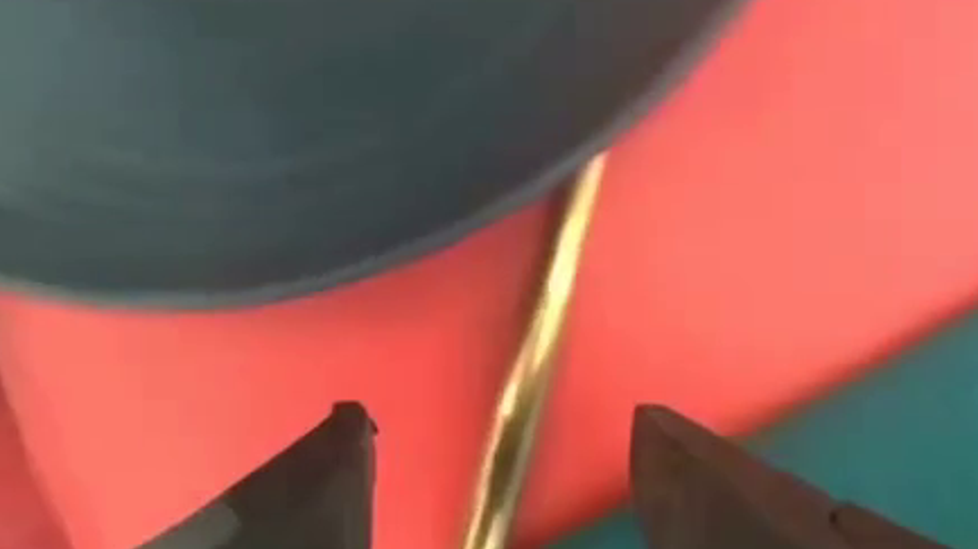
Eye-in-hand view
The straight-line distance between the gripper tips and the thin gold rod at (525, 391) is 2.5 cm.
